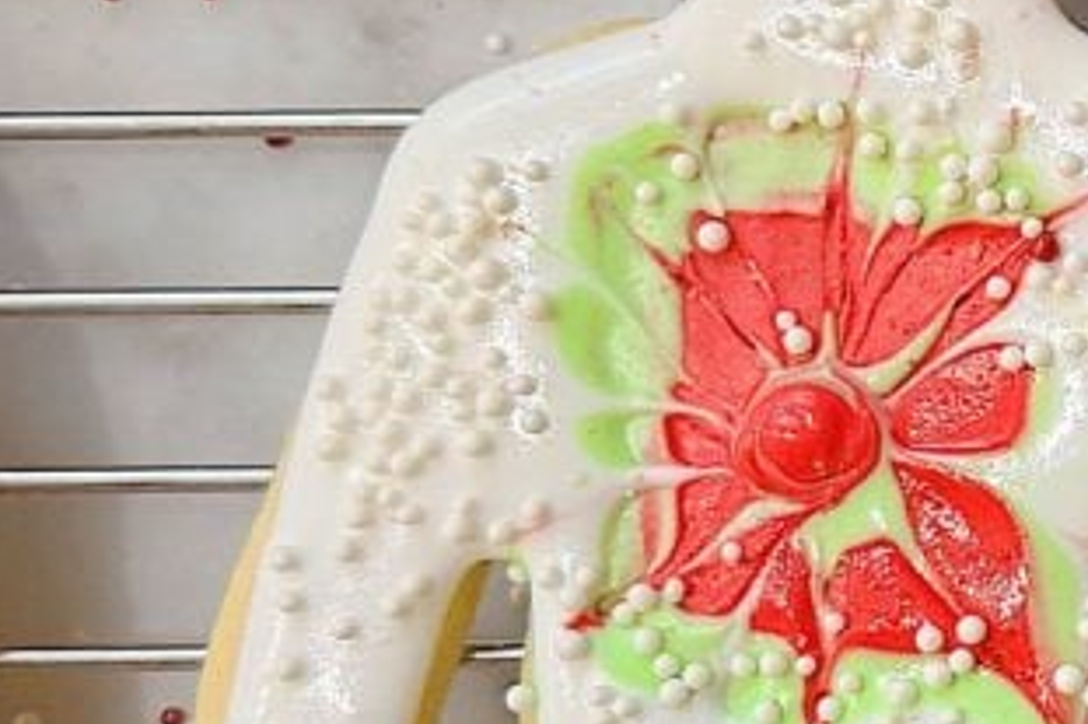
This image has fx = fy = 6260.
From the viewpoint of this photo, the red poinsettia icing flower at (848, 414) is 44.5 centimeters away.
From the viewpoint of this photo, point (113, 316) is 47.7 centimeters away.
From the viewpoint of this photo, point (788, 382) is 44.6 centimeters away.
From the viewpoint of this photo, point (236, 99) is 47.8 centimeters away.
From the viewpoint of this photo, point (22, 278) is 47.8 centimeters away.
